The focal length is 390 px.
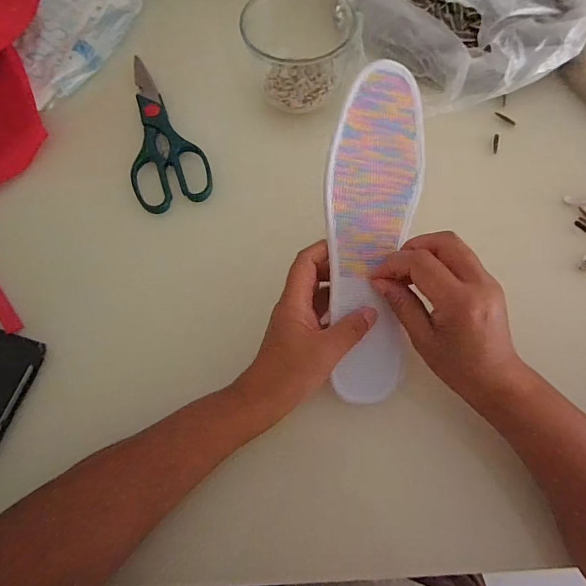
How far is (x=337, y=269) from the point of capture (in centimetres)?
28.9

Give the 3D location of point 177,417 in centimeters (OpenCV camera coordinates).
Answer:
(-8.1, 8.6, 27.3)

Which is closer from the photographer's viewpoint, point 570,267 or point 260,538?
point 260,538

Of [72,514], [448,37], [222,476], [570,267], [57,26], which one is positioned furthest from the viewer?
[57,26]

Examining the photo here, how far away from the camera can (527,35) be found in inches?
15.71

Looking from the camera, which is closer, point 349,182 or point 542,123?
point 349,182

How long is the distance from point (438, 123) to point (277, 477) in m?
0.385

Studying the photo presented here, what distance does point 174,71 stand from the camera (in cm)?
48.7

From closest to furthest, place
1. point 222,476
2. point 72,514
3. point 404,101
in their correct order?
point 72,514 → point 404,101 → point 222,476

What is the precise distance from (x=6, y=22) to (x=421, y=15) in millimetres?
418

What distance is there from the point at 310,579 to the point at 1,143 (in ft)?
1.676

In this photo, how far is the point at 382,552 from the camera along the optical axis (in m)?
0.329

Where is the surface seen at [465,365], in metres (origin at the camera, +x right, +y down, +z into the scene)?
(0.113, 0.048, 0.259)

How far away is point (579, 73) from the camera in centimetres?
42.1

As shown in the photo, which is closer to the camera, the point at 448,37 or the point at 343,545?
the point at 343,545

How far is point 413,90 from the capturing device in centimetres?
29.0

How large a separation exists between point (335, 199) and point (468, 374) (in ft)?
0.493

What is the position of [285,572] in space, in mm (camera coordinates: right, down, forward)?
(-6, 226, 318)

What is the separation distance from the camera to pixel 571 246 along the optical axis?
367 mm

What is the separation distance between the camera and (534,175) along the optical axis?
0.397 metres

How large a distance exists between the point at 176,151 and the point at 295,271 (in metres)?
0.212

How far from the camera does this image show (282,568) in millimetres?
318

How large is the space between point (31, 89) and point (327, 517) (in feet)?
1.722
